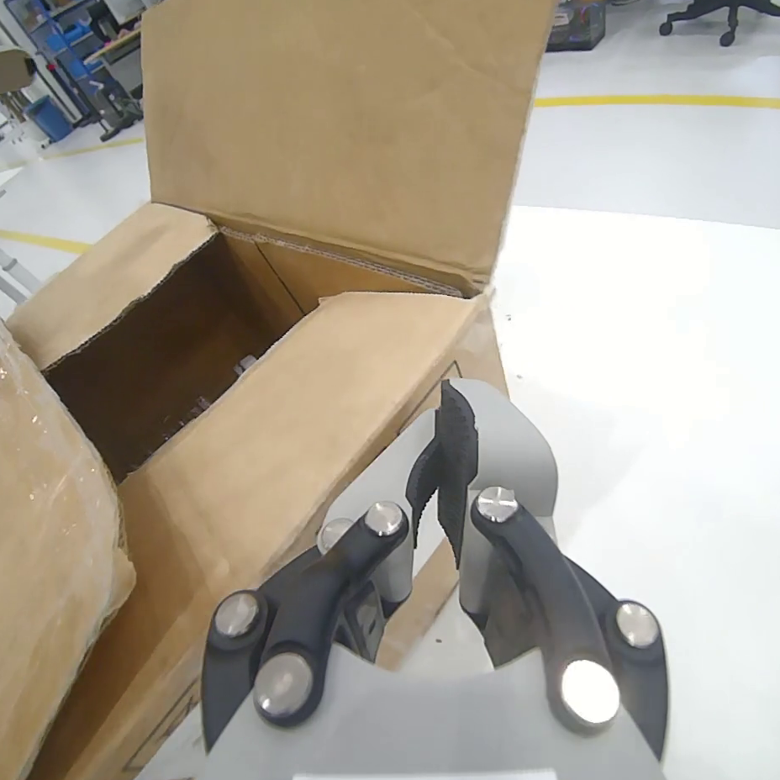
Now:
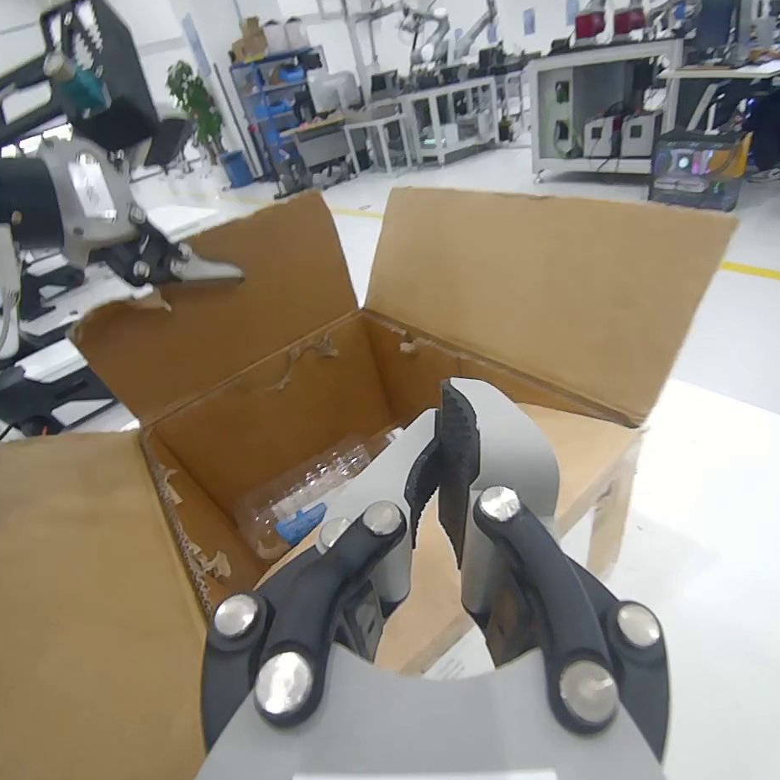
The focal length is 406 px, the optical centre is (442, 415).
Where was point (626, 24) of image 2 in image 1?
out of view
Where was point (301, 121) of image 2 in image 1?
[105, 40]
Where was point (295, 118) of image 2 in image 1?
[97, 38]
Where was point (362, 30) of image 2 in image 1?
out of view
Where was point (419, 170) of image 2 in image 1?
hidden
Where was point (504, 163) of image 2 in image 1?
hidden
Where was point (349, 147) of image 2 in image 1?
hidden
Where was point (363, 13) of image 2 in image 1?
out of view
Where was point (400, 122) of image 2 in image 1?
hidden
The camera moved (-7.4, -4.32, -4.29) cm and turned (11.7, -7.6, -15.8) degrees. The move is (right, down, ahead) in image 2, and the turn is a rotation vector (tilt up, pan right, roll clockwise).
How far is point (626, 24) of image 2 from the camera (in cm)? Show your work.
Same point in image 1: out of view, so can't triangulate
Depth ≈ 287.6 cm
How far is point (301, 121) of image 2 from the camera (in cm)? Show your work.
Same point in image 1: (105, 40)
Lens distortion: too large to triangulate
Depth ≈ 495.5 cm
